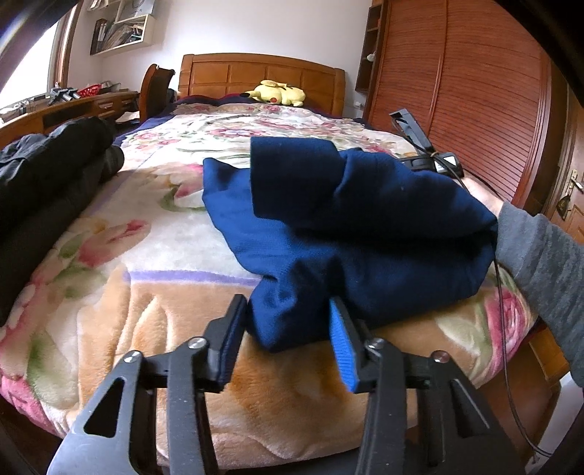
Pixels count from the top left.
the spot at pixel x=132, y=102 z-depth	1.176 m
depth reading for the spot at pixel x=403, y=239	0.133 m
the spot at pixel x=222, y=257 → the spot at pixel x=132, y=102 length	1.900 m
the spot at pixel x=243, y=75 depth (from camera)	1.384 m
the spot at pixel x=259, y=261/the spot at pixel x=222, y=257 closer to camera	the spot at pixel x=259, y=261
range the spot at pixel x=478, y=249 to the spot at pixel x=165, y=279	0.240 m
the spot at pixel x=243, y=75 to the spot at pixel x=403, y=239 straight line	1.876 m
